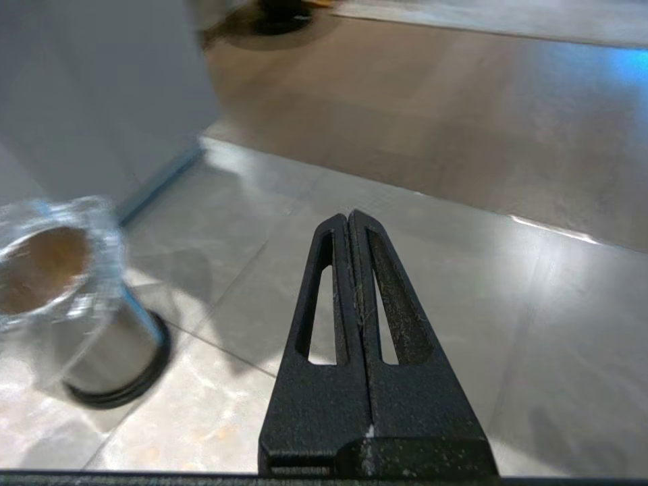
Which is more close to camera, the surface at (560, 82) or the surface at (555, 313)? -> That's the surface at (555, 313).
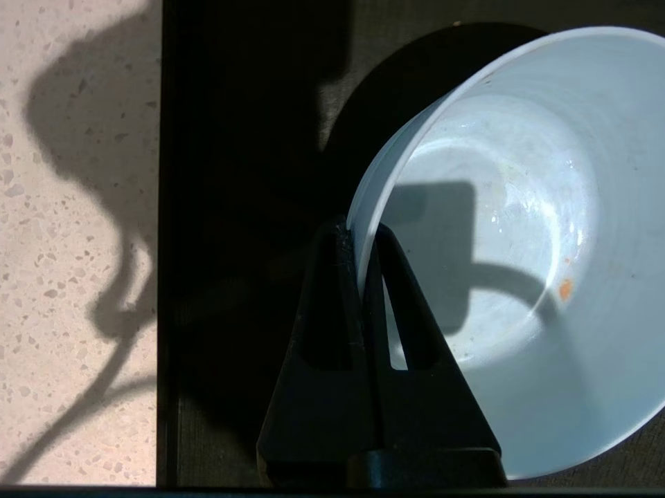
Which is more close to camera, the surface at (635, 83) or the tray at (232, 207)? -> That's the surface at (635, 83).
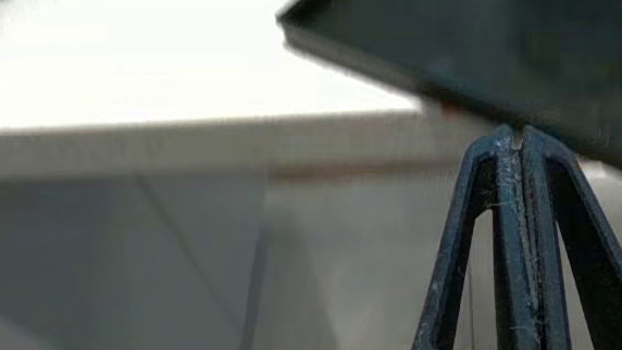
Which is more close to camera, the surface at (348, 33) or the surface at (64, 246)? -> That's the surface at (348, 33).
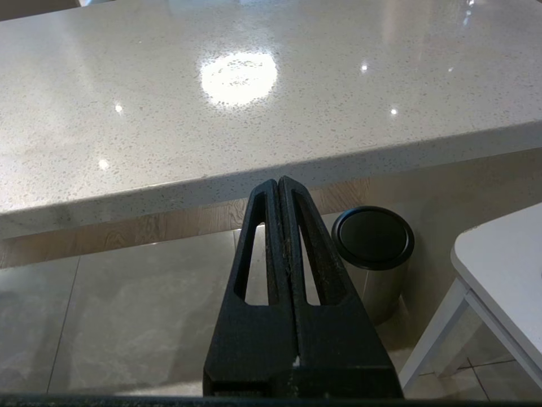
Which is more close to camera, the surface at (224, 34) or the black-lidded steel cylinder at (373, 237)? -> That's the surface at (224, 34).
